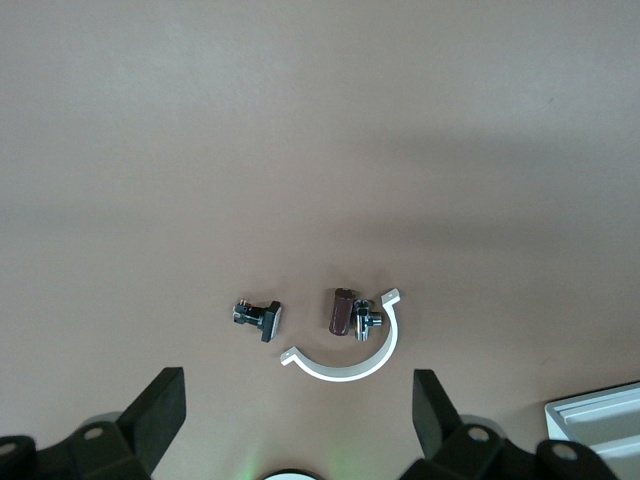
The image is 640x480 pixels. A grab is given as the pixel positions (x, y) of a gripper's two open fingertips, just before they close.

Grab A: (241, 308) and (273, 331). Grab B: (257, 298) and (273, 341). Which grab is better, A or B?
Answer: B

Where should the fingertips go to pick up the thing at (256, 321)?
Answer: [[257, 302], [257, 337]]

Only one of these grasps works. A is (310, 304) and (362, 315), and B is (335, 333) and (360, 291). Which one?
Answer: B

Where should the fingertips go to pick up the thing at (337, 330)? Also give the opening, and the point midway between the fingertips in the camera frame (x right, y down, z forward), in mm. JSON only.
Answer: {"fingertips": [[323, 322], [375, 304]], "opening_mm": 79, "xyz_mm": [37, 99, 555]}

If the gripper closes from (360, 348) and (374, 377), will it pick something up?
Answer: Yes

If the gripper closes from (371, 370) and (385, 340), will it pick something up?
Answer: No

